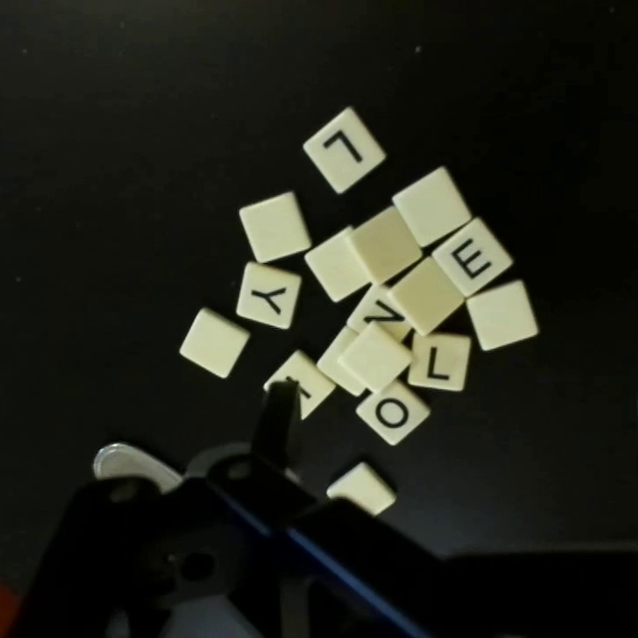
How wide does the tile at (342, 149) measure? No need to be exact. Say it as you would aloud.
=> Nineteen millimetres
